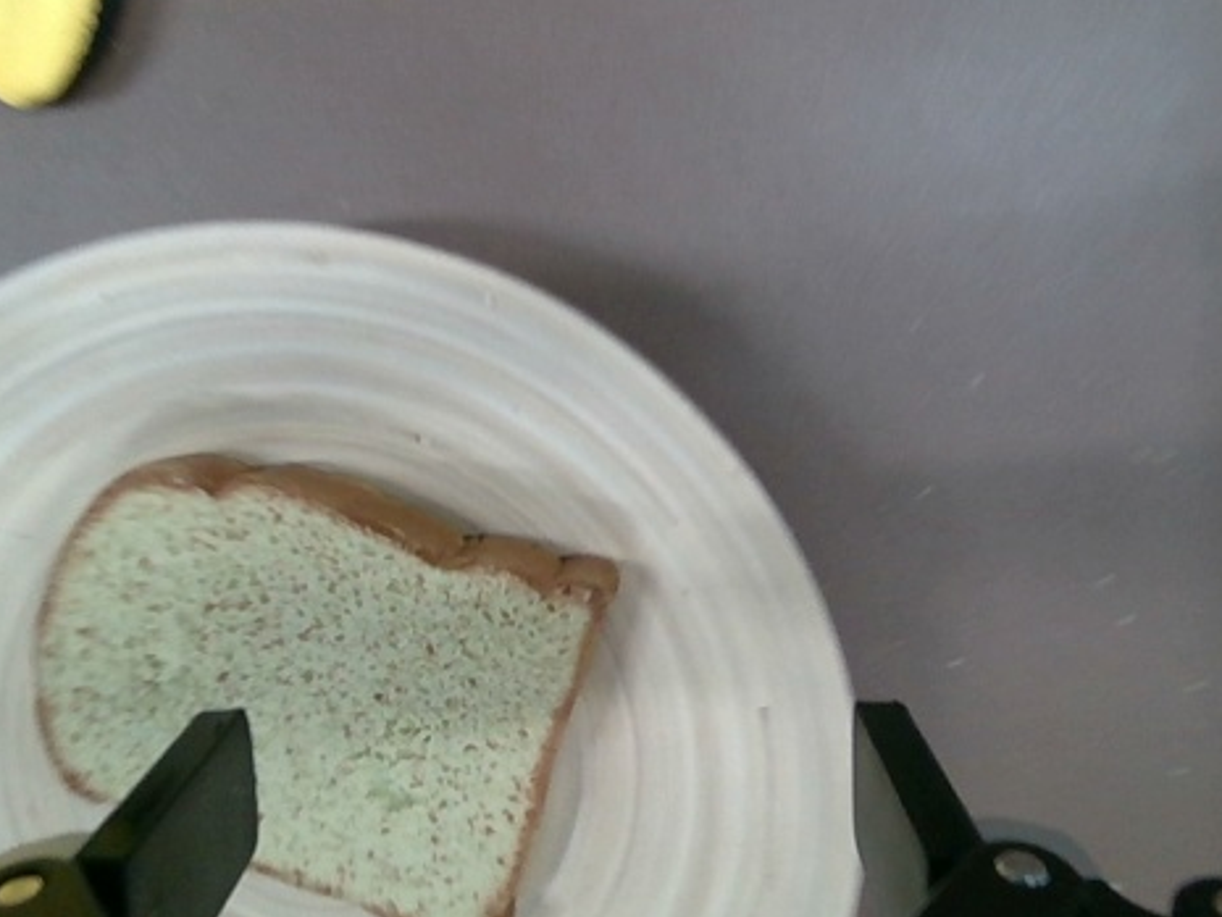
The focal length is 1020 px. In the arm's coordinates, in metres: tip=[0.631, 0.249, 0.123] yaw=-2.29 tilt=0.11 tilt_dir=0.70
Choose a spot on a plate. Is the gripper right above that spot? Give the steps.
Plate: at (692, 508)
Where the gripper would land: (614, 551)
Offset right in the picture ≈ 0.020 m
Offset up in the picture ≈ 0.014 m
Picture right, in the arm's axes = (cos(yaw), sin(yaw)) = (cos(-2.29), sin(-2.29)) = (-0.659, -0.752)
Picture up, in the arm's axes = (-sin(yaw), cos(yaw)) = (0.752, -0.659)
Move = offset right × picture right + offset up × picture up = 0.020 × (-0.659, -0.752) + 0.014 × (0.752, -0.659) = (-0.003, -0.024) m
Goal = tip + move = (0.631, 0.249) + (-0.003, -0.024) = (0.628, 0.225) m
Distance to move = √((-0.003)² + (-0.024)²) = 0.024 m
Lined up (within 0.02 m)? 0.024 ≥ 0.02, so no
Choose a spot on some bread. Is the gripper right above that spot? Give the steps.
Bread: at (329, 666)
Where the gripper would land: (614, 551)
Offset right in the picture ≈ -0.077 m
Offset up in the picture ≈ -0.034 m
Picture right, in the arm's axes = (cos(yaw), sin(yaw)) = (cos(-2.29), sin(-2.29)) = (-0.659, -0.752)
Picture up, in the arm's axes = (-sin(yaw), cos(yaw)) = (0.752, -0.659)
Move = offset right × picture right + offset up × picture up = -0.077 × (-0.659, -0.752) + (-0.034) × (0.752, -0.659) = (0.025, 0.080) m
Goal = tip + move = (0.631, 0.249) + (0.025, 0.080) = (0.656, 0.329) m
Distance to move = √(0.025² + 0.080²) = 0.084 m
Lined up (within 0.02 m)? 0.084 ≥ 0.02, so no
